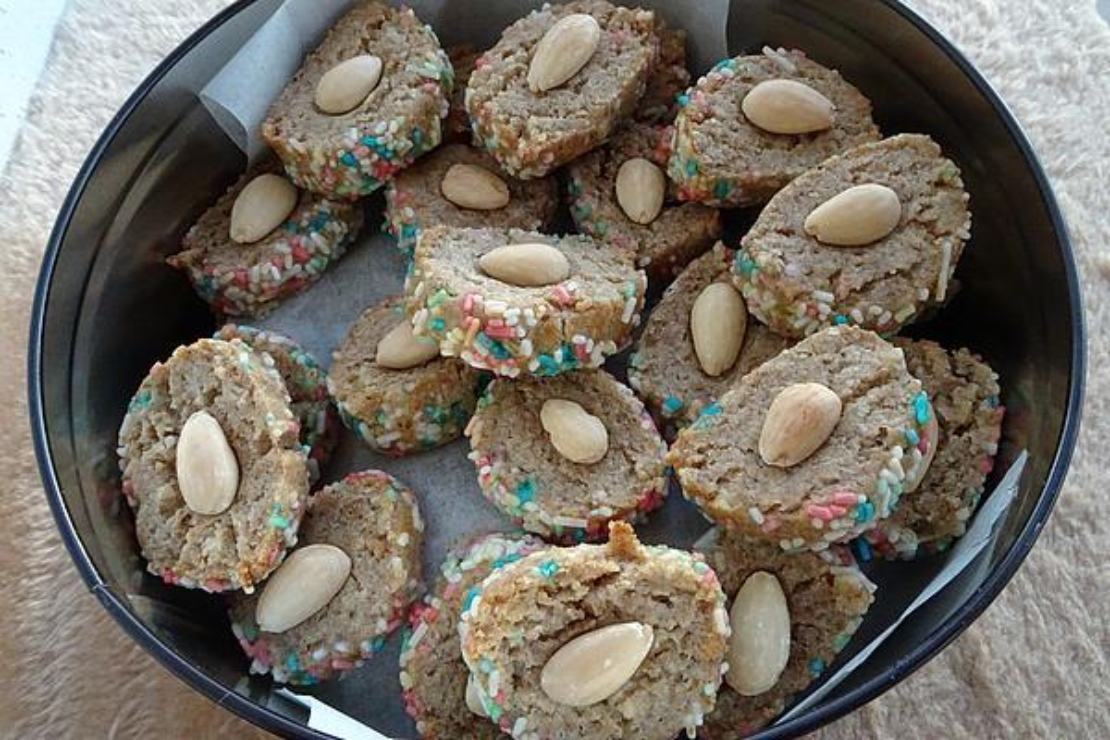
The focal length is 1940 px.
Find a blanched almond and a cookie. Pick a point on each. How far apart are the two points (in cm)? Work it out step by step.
Blanched almond: at (759, 635), depth ~ 34.5 cm
Cookie: at (818, 420), depth ~ 34.3 cm
Gap across the image ~ 4.0 cm
Depth gap = 34.5 - 34.3 = 0.2 cm
Straight-line distance = sqrt(gap across the image**2 + depth gap**2) = sqrt(4.0**2 + 0.2**2) = 4.0 cm
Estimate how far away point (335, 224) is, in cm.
40.0
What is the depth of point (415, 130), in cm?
38.7
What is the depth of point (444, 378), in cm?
37.7
